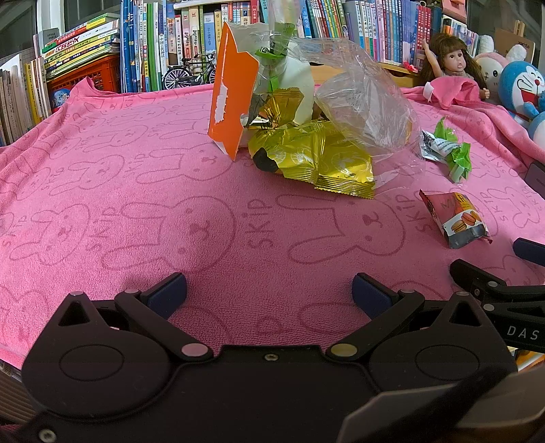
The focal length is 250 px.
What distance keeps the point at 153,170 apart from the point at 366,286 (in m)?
0.235

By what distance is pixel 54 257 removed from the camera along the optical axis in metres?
0.156

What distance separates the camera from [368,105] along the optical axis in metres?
0.178

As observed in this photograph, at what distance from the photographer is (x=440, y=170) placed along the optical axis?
10.58 inches

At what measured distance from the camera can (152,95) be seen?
49.4cm

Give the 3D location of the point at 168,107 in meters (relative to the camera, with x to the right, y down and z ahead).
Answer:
(-0.197, -0.207, 0.434)

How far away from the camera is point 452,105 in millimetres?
444

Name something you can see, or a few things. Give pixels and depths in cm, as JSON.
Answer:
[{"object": "torn orange card", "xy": [233, 98], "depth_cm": 20.0}]

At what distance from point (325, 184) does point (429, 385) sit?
0.182 m

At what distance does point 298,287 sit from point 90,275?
5.88 inches

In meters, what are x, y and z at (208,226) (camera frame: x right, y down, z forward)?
(-0.047, 0.009, 0.191)

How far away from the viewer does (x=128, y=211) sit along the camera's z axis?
0.203m

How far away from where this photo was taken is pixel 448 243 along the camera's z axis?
172mm

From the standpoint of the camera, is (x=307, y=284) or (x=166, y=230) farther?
(x=166, y=230)

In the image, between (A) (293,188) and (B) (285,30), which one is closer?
(B) (285,30)

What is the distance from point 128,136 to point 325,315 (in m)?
0.359

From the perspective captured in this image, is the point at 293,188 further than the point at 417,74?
No

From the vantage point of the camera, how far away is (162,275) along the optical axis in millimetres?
155
